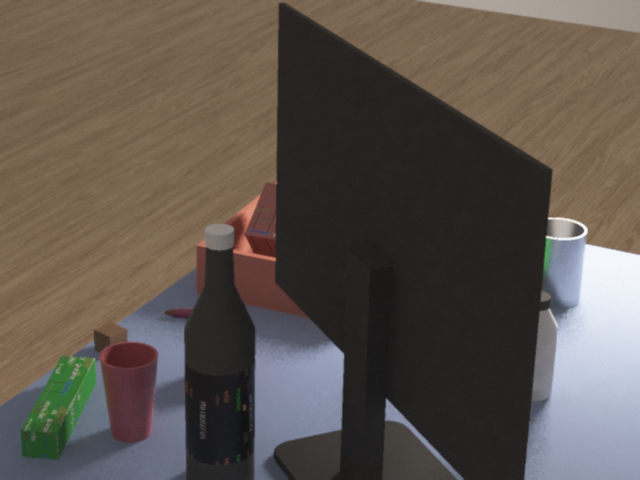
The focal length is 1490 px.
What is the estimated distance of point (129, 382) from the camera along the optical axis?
168.4 cm

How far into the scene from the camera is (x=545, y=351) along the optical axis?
5.942 feet

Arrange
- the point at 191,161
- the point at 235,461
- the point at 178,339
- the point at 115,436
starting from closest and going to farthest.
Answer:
the point at 235,461
the point at 115,436
the point at 178,339
the point at 191,161

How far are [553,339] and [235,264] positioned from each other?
1.549ft

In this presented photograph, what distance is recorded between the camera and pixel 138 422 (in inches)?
67.48

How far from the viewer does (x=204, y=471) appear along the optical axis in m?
1.618

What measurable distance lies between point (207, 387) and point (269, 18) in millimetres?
4944

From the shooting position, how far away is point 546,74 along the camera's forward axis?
574.0 centimetres

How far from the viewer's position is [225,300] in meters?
1.554

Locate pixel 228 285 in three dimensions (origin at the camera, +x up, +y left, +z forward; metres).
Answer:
(-0.047, 0.095, 1.554)

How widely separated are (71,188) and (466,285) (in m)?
3.289

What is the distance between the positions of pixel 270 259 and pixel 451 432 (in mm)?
626

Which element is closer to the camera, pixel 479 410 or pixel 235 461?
pixel 479 410

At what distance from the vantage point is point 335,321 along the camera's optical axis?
1.681 m

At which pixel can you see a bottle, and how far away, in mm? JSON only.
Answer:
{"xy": [219, 371], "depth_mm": 1565}

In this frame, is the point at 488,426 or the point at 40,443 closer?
the point at 488,426

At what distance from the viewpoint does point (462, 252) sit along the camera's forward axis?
4.520ft

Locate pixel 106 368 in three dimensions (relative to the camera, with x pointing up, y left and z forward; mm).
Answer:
(-145, 241, 1685)

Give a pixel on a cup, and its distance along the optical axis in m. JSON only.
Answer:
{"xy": [129, 389], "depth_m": 1.688}
